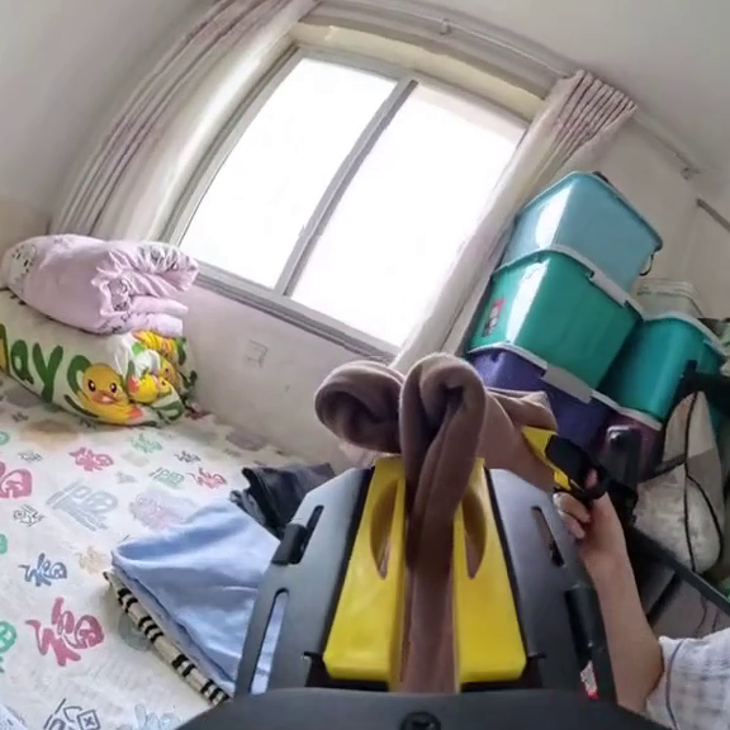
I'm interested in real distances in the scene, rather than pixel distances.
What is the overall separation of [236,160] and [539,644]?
89.34 inches

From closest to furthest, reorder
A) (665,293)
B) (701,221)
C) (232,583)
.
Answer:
(232,583) < (665,293) < (701,221)

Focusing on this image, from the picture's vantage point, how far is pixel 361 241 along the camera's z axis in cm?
173.0

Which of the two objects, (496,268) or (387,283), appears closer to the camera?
(496,268)

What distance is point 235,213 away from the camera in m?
1.813

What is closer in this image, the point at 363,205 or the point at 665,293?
the point at 665,293

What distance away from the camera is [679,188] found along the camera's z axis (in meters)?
1.464

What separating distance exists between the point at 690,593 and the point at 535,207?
1.471 meters

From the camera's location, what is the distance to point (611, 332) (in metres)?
0.903

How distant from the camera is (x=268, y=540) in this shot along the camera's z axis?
2.078ft

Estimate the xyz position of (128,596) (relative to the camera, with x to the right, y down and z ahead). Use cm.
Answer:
(-41.7, 34.5, 44.3)

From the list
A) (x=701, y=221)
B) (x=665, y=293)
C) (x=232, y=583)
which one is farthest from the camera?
(x=701, y=221)

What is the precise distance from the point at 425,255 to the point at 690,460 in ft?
4.585

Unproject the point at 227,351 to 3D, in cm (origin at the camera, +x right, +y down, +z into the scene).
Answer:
(-61.7, -7.7, 157.6)

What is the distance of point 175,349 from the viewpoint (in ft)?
4.345

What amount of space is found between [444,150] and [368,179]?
1.381 ft

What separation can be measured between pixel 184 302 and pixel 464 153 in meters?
1.495

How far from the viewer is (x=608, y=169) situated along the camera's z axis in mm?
1485

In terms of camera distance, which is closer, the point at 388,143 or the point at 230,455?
the point at 230,455

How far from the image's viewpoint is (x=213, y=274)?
1.681 metres

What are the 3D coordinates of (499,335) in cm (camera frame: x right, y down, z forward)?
(40.4, -10.1, 103.9)

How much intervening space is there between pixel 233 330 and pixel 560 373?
1.329 m

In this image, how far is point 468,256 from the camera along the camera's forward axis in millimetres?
1324
